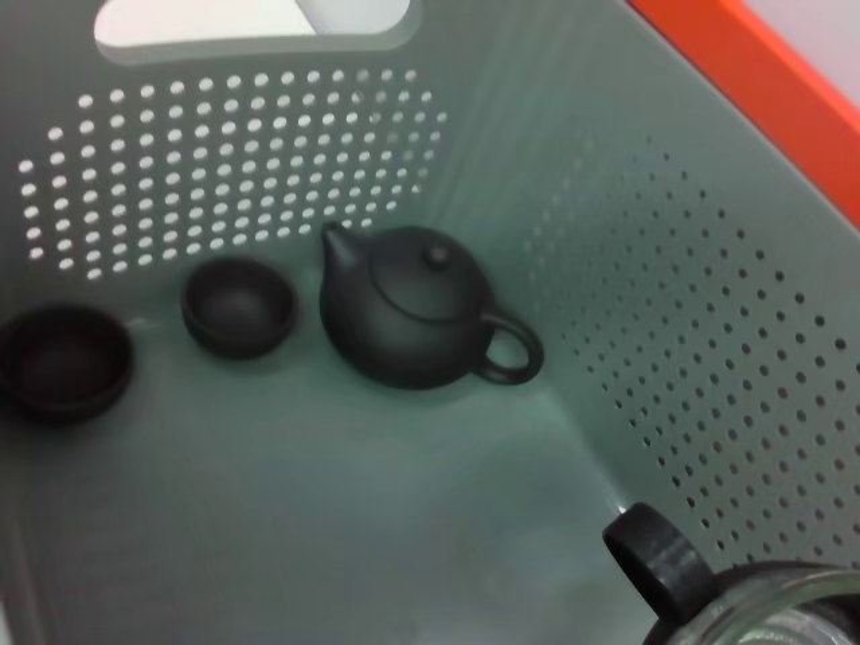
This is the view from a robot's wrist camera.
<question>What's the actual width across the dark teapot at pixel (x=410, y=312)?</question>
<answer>8.2 centimeters</answer>
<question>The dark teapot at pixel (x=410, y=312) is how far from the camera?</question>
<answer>34.8 centimeters</answer>
